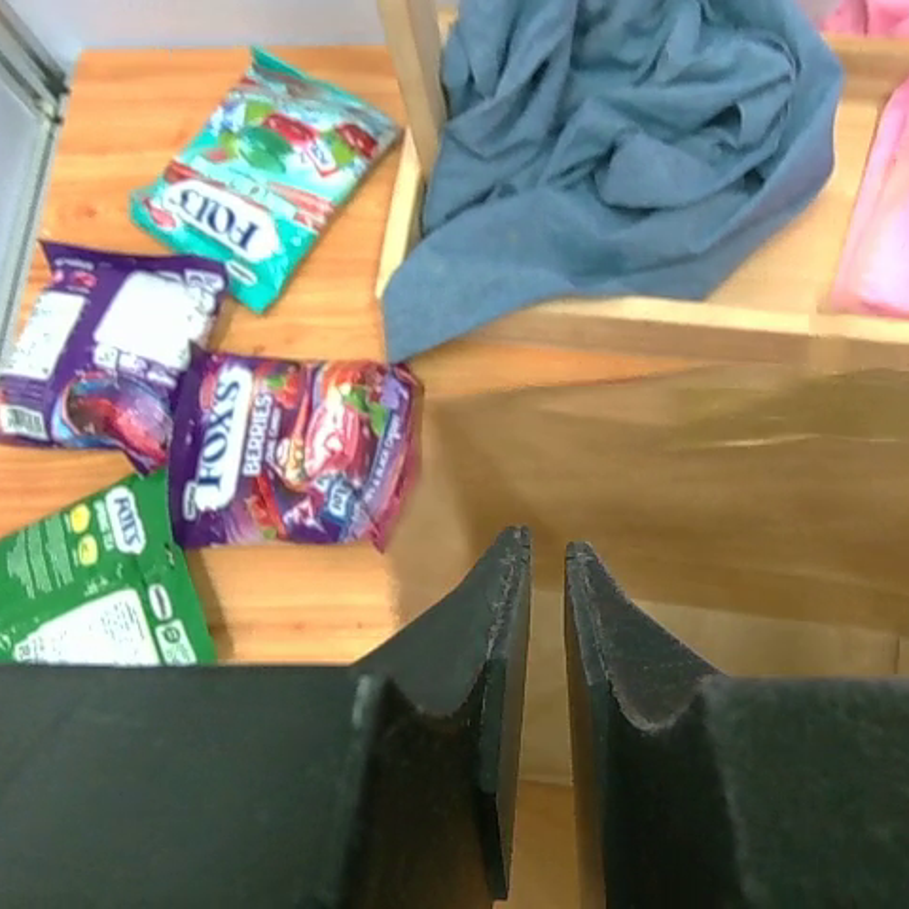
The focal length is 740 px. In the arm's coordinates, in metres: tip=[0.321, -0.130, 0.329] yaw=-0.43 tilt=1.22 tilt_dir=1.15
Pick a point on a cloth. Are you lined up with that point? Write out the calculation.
Cloth: pixel (635, 141)
Spot straight below the gripper: (556, 668)
Error right in the image ≈ 0.043 m
Error up in the image ≈ 0.296 m
Image right, in the arm's axes = (cos(yaw), sin(yaw)) = (cos(-0.43), sin(-0.43)) = (0.909, -0.417)
Image up, in the arm's axes = (-sin(yaw), cos(yaw)) = (0.417, 0.909)
Move = error right × image right + error up × image up = 0.043 × (0.909, -0.417) + 0.296 × (0.417, 0.909) = (0.163, 0.251) m
New position = tip + move = (0.321, -0.130) + (0.163, 0.251) = (0.484, 0.121) m
Length of the move = √(0.163² + 0.251²) = 0.299 m
Lined up (within 0.02 m)? 0.299 ≥ 0.02, so no
